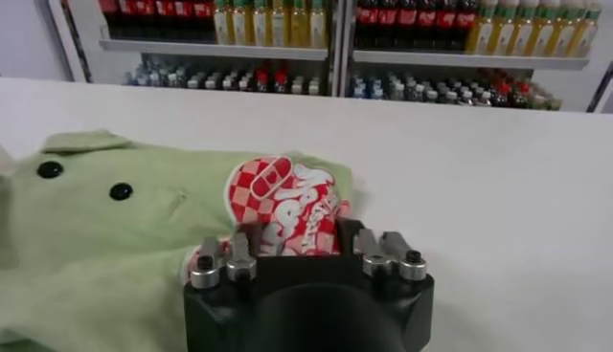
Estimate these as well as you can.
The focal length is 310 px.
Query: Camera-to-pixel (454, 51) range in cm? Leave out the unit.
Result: 108.1
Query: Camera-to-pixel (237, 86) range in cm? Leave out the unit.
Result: 125.5
